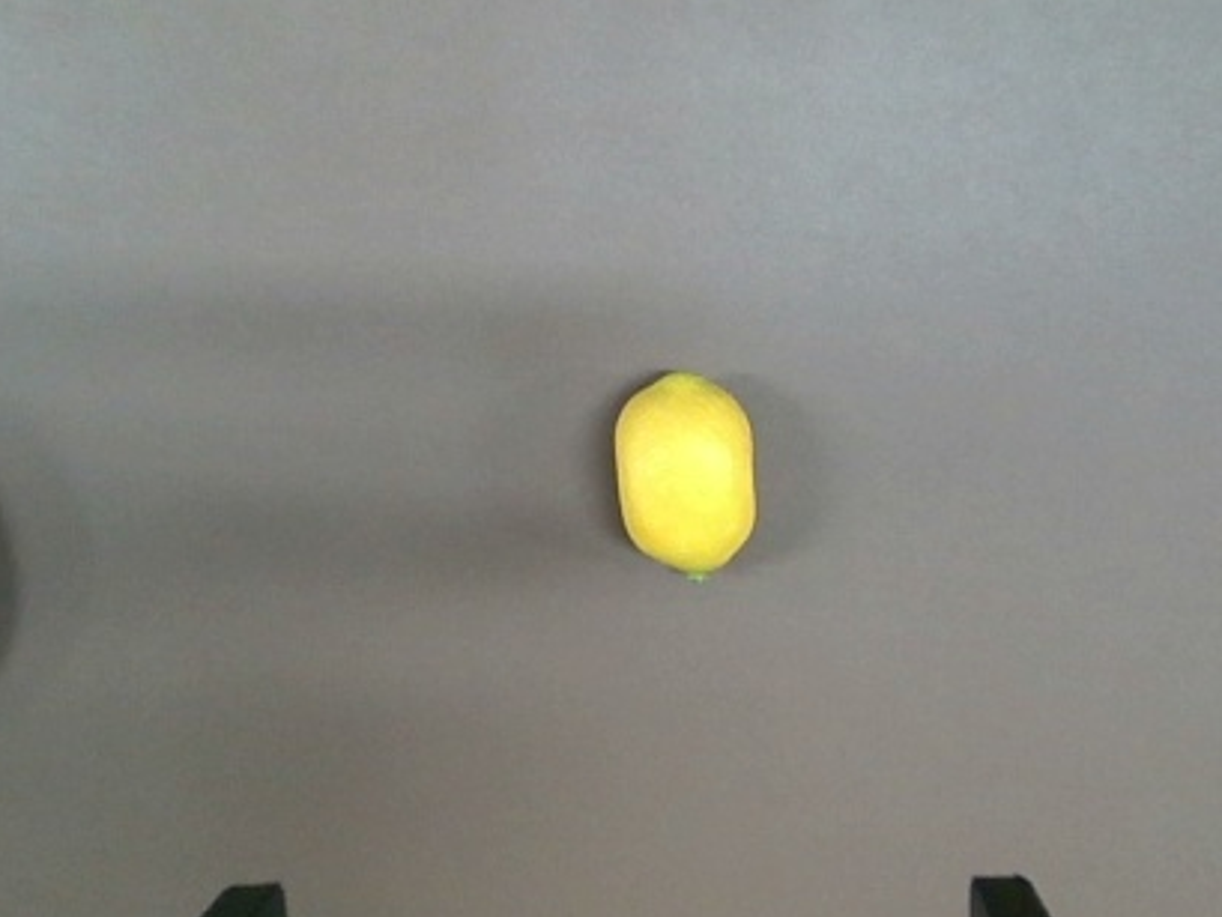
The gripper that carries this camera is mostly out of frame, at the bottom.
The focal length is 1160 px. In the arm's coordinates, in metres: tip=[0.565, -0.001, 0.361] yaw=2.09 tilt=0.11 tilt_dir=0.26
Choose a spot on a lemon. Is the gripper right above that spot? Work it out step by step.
Lemon: pixel (685, 440)
Spot straight below the gripper: (695, 458)
Gap right in the image ≈ -0.003 m
Gap up in the image ≈ 0.006 m
Image right, in the arm's axes = (cos(yaw), sin(yaw)) = (cos(2.09), sin(2.09)) = (-0.496, 0.868)
Image up, in the arm's axes = (-sin(yaw), cos(yaw)) = (-0.868, -0.496)
Move = gap right * image right + gap up * image up = -0.003 * (-0.496, 0.868) + 0.006 * (-0.868, -0.496) = (-0.004, -0.006) m
New position = tip + move = (0.565, -0.001) + (-0.004, -0.006) = (0.561, -0.007) m
Distance to move = sqrt((-0.004)^2 + (-0.006)^2) = 0.007 m
Lined up (within 0.02 m)? 0.007 < 0.02, so yes
